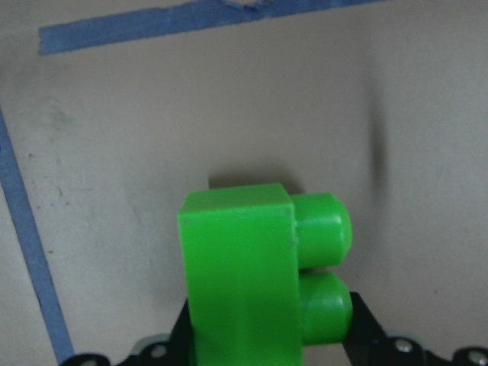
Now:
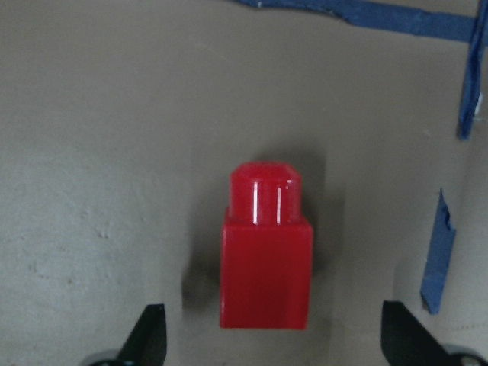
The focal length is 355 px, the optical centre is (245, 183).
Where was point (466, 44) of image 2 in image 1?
out of view
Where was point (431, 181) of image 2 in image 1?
out of view
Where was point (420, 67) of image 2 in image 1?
out of view
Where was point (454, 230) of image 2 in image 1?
out of view
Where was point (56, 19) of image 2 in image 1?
out of view
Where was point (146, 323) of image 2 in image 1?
on the gripper
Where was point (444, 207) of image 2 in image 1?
out of view
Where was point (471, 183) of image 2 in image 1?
out of view
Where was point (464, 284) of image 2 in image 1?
out of view
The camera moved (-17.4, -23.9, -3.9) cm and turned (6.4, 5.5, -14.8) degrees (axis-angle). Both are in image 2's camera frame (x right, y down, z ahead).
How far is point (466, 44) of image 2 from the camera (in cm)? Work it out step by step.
In image 1: out of view, so can't triangulate
Depth ~ 14.3 cm
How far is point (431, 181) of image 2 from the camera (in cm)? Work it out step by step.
In image 1: out of view, so can't triangulate
Depth ~ 15.1 cm
